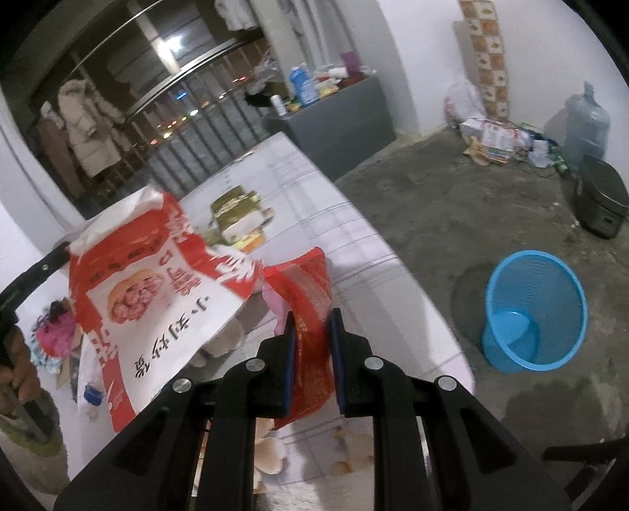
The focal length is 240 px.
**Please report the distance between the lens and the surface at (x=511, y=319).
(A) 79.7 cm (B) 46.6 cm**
B

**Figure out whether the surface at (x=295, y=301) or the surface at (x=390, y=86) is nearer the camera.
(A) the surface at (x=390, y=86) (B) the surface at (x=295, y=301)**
B

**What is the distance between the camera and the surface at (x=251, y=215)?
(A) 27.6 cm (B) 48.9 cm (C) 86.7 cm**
A

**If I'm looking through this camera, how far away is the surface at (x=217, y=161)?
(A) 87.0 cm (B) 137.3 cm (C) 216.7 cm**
C

